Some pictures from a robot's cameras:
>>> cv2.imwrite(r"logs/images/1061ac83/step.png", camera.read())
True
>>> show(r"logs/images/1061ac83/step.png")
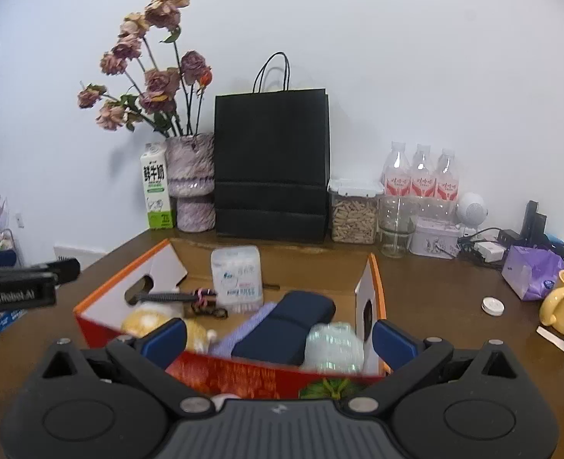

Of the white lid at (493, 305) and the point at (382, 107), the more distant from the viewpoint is the point at (382, 107).
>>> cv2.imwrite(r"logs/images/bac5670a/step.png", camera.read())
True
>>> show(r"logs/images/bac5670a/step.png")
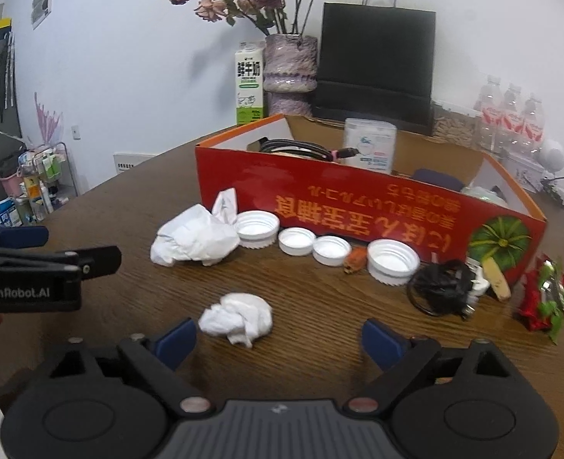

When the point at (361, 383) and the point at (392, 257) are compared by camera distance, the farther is the point at (392, 257).
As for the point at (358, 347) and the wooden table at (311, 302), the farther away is the wooden table at (311, 302).
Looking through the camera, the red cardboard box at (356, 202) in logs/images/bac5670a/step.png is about 8.9 inches away.
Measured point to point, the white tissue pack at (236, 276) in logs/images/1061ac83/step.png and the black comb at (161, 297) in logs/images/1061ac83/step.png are 4.0 inches apart.
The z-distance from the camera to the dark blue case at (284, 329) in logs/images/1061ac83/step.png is 11.7 inches.
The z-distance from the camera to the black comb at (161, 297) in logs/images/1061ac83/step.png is 12.7 inches.
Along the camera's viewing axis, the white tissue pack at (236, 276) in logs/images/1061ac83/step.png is 14.3 inches out.
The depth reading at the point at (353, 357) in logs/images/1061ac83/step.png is 9.2 inches.
